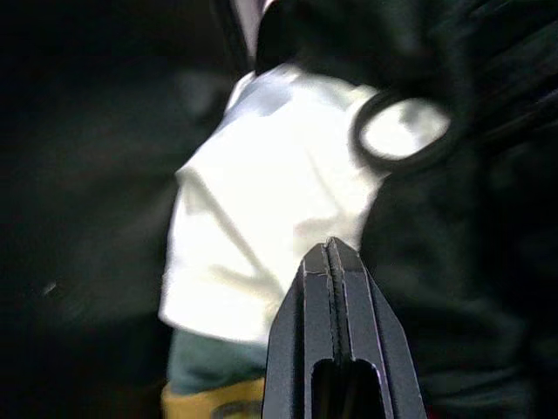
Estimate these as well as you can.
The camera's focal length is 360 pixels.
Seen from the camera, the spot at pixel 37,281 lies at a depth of ninety-seven millimetres.
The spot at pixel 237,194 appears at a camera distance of one hundred thirty-seven millimetres.
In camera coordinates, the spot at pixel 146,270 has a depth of one hundred forty millimetres.
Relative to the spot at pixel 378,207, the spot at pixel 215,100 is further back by one hundred six millimetres.
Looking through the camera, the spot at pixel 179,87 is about one hundred seventy-three millimetres away.
